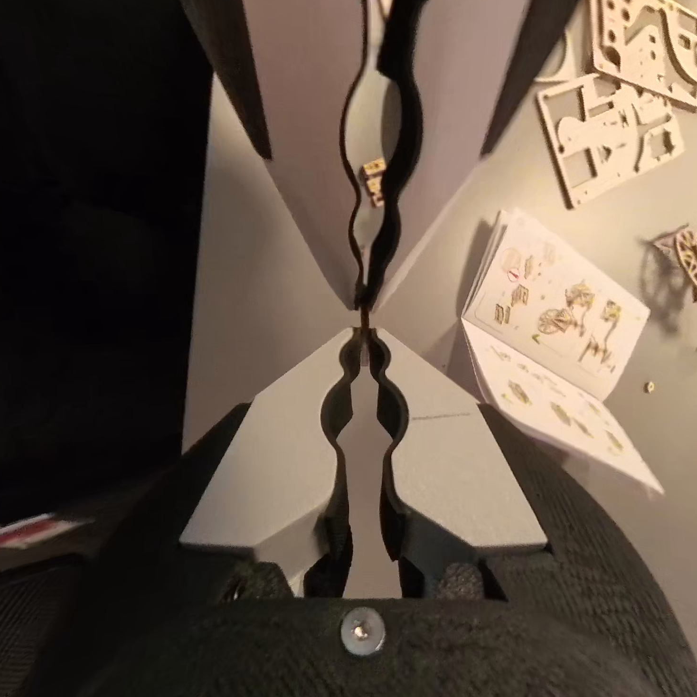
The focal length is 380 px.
Query: Tell me: the point at (683, 301) or the point at (304, 486), which is nearer the camera?
Result: the point at (304, 486)
Query: Of the point at (305, 78) and the point at (211, 339), which is a longer way from the camera?
Result: the point at (211, 339)
Query: Checking: how far is the point at (170, 293) from my camera right now?
Result: 29.8 cm
Query: Give me the depth of the point at (292, 374).
Result: 10.7 cm
